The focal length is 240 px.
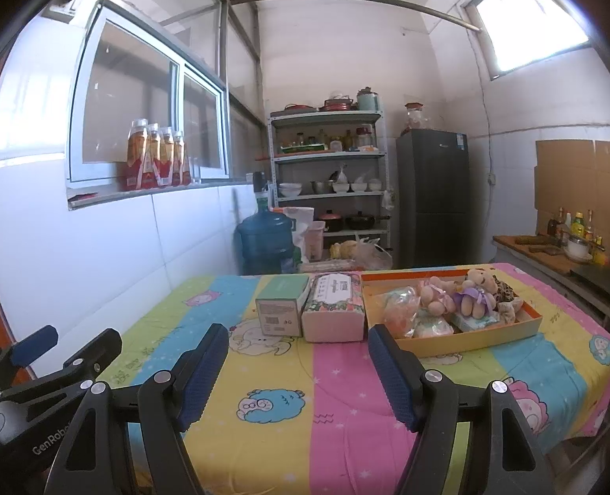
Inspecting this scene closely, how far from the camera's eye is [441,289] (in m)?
0.33

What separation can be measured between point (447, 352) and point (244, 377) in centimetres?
27.0

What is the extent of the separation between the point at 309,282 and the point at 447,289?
231mm

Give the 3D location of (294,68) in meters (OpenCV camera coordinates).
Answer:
(-0.103, -1.906, 2.056)

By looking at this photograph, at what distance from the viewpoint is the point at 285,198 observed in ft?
6.76

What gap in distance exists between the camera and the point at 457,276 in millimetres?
455

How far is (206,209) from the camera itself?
2.713 feet

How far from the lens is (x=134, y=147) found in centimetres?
44.2

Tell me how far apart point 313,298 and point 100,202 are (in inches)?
17.46

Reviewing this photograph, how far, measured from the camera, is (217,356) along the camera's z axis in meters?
0.10

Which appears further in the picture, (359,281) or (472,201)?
(472,201)

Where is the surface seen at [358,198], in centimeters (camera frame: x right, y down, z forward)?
(51.2, -47.6, 227.1)

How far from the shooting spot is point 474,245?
6.340 feet

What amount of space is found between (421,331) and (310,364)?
0.16 m

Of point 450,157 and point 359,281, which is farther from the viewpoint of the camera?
point 450,157

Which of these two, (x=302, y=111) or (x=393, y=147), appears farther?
(x=393, y=147)

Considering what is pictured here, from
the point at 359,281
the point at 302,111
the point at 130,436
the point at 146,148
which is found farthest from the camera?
the point at 302,111

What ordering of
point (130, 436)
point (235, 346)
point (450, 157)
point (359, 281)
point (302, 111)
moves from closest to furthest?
point (130, 436)
point (235, 346)
point (359, 281)
point (450, 157)
point (302, 111)

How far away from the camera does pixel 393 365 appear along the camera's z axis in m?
0.08

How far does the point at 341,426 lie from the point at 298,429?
4.3cm

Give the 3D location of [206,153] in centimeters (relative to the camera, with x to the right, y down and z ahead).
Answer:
(-48.1, -46.7, 106.2)

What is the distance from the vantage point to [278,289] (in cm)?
36.5

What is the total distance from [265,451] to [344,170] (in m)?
2.33
